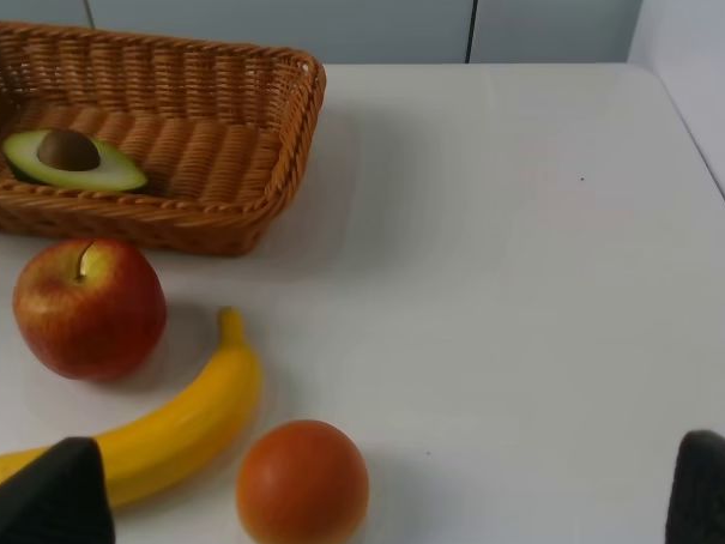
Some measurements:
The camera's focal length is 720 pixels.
- How far back from the lens is point (723,351)?
- 45.4 centimeters
- Please tell me the depth of point (287,357) as seen from the camera.
- 44.1 centimeters
- How far back from the lens is point (240,309)?
- 46.5 centimeters
- Tell me how far into the scene point (653,425) sits, measured from the camera.
- 41.7 centimeters
- Estimate the distance that separates point (433,503) and point (405,8).
- 52.1 centimeters
- I need the actual distance from point (723,351) to point (653,425), not the on-screen one.
- 7.9 centimeters
- Which object lies further away from the lens, point (285,206) or point (433,503)?
- point (285,206)
- camera to point (405,8) distance pls
- 73.1 centimeters
